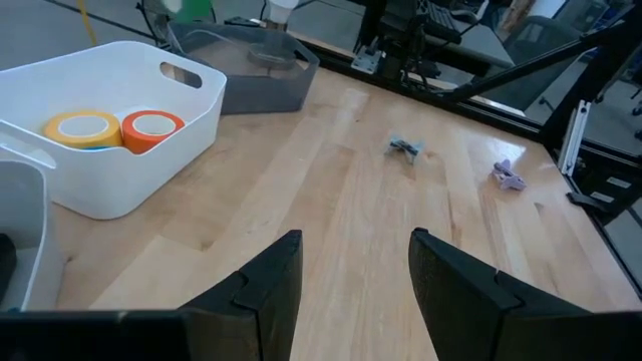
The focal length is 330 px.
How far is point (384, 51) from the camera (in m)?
0.683
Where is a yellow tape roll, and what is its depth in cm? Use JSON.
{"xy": [81, 129], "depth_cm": 31.3}
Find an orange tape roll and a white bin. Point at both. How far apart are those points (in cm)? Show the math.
Orange tape roll: at (150, 125), depth: about 34.4 cm
White bin: at (107, 79), depth: about 36.5 cm
Offset in the image plane: about 8.3 cm
Depth offset = 36.5 - 34.4 = 2.1 cm
Distance = sqrt(offset in the image plane^2 + depth offset^2) = sqrt(8.3^2 + 2.1^2) = 8.6 cm
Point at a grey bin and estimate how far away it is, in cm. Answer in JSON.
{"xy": [266, 89], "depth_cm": 45.4}
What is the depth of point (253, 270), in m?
0.075
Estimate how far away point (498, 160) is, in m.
0.559
